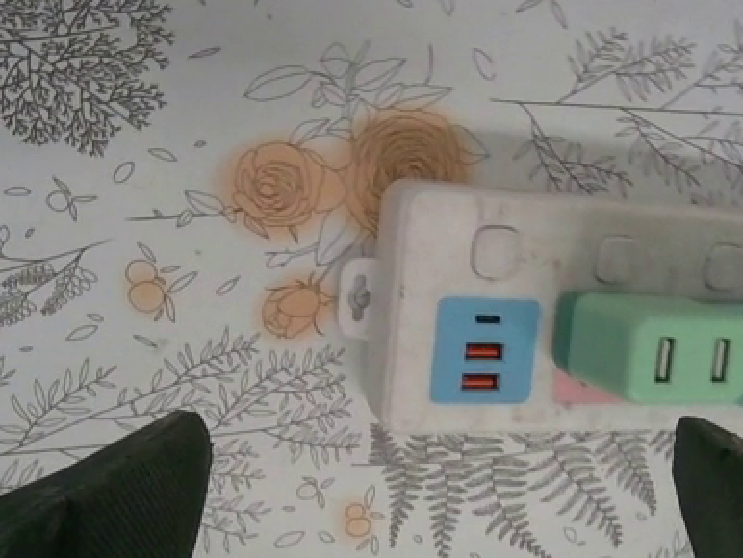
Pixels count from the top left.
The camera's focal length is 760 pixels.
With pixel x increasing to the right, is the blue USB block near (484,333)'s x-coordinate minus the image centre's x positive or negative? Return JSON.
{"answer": "positive"}

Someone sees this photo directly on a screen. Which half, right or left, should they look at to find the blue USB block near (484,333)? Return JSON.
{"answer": "right"}

